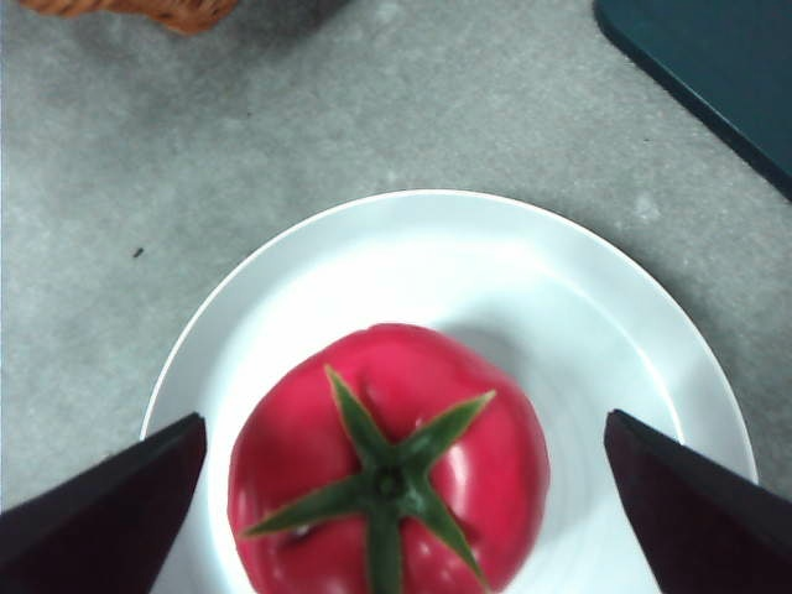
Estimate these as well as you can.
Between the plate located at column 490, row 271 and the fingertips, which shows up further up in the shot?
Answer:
the plate located at column 490, row 271
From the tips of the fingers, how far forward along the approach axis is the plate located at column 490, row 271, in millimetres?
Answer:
about 74 mm
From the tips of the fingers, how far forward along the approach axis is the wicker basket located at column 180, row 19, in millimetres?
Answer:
about 142 mm
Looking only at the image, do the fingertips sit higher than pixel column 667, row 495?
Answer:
yes
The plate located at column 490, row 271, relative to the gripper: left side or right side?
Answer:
right
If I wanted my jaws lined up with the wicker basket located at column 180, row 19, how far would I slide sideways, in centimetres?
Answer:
left: 9.0 cm
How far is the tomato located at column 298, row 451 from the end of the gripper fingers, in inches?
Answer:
about 1.0 in
